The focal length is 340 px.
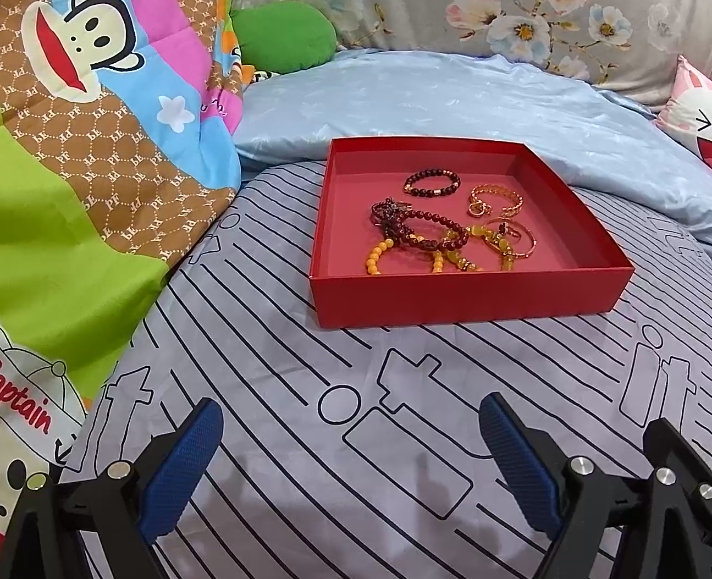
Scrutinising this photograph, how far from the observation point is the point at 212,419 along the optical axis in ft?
0.34

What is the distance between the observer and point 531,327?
0.724 feet

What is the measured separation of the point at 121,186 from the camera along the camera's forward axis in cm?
26.5

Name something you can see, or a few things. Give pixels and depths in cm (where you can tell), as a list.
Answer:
- shallow red box (464,296): 20.7 cm
- colourful cartoon monkey quilt (45,163)
- dark red bead bracelet (431,182)
- gold chain bracelet (496,197)
- green cushion (288,37): 75.1 cm
- light blue duvet (513,108): 51.4 cm

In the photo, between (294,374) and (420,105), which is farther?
(420,105)

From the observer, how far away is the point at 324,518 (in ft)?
0.47

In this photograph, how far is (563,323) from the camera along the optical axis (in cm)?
22.1

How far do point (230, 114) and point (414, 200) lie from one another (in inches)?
13.22

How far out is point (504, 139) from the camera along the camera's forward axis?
1.302 ft

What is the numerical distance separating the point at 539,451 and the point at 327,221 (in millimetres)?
247

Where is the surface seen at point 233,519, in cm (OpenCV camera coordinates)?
(-6.5, 12.3, 14.2)

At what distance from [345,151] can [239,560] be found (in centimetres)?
39.0

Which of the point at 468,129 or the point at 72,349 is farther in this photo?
the point at 468,129

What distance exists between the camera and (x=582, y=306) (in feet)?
0.71

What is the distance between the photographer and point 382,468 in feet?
0.54

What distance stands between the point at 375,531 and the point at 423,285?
0.14 meters

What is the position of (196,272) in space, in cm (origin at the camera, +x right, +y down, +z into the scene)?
(-14.3, -1.6, 28.0)

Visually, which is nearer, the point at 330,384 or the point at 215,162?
the point at 330,384
